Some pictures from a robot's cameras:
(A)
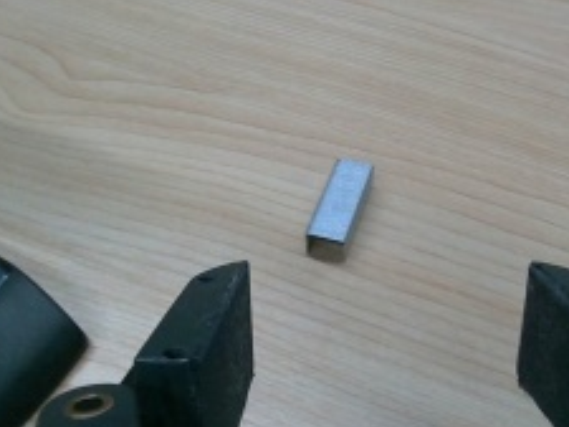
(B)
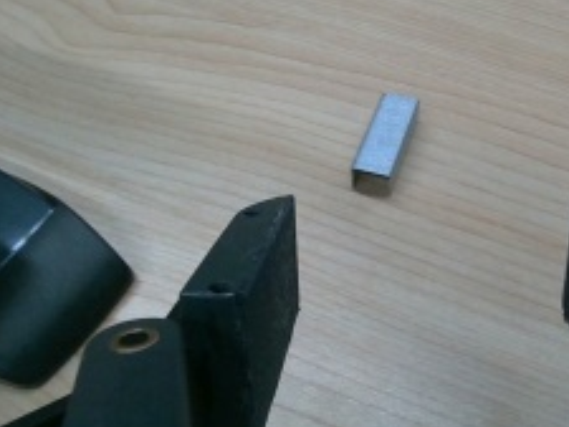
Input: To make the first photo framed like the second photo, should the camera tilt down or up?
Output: down
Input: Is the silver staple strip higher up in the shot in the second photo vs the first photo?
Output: yes
